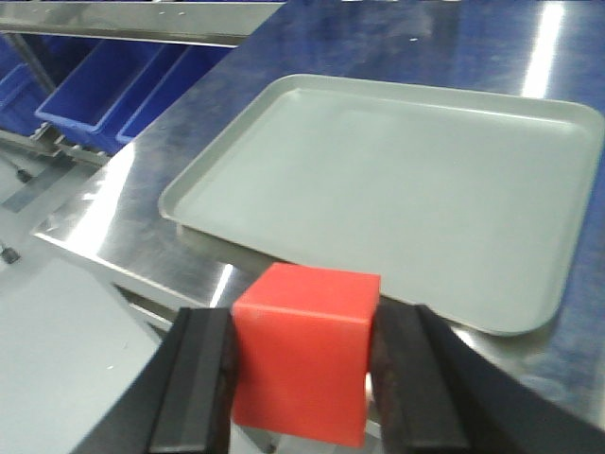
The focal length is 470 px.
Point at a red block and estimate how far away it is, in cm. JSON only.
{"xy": [304, 352], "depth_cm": 10.7}
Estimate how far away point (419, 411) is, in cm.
8.0
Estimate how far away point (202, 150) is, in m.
0.463
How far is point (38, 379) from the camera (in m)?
1.234
